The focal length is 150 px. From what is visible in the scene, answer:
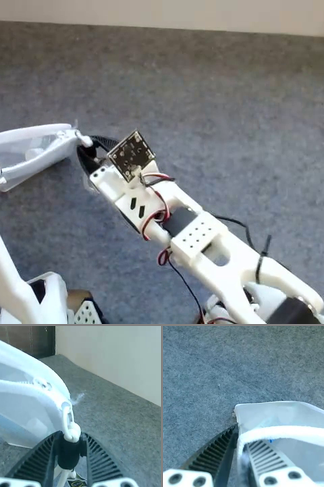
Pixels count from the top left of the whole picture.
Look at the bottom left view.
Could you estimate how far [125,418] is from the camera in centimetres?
32.2

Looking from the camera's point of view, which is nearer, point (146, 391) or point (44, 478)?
point (44, 478)

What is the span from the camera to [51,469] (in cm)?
9.2

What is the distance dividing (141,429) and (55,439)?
0.234 metres

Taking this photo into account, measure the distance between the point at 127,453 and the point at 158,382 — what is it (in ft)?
0.737

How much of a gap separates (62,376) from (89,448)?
38.3cm

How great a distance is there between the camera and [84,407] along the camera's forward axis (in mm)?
340

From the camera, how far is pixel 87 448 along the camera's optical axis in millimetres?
105

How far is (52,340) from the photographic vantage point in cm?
63.6

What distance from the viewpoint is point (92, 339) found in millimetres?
487

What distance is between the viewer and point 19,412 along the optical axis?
142 millimetres

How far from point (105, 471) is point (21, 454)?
0.186 meters

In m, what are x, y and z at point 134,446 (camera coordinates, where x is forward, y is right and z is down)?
(0.262, 0.092, 0.070)

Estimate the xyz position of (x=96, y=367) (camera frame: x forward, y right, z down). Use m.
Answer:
(0.510, 0.053, -0.130)

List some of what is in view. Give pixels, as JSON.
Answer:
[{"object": "pouch", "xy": [18, 403]}]

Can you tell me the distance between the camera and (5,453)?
0.230m

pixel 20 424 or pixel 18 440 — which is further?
pixel 18 440

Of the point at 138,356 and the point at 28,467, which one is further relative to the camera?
the point at 138,356
